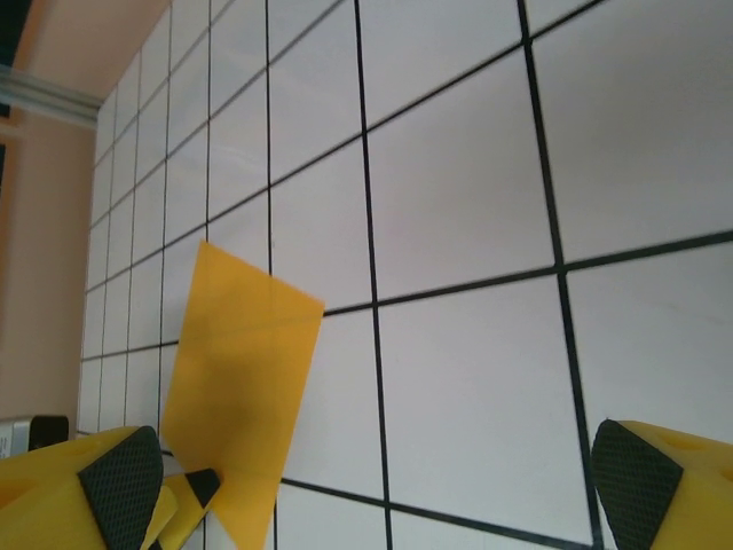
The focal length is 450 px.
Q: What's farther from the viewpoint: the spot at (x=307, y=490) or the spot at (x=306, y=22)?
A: The spot at (x=306, y=22).
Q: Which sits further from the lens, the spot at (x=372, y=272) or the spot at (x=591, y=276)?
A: The spot at (x=372, y=272).
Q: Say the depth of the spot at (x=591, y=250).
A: Approximately 166 millimetres.
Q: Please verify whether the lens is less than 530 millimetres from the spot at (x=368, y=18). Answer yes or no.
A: Yes.
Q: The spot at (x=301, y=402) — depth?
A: Approximately 279 millimetres.
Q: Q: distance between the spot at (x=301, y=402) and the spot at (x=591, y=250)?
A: Approximately 188 millimetres.
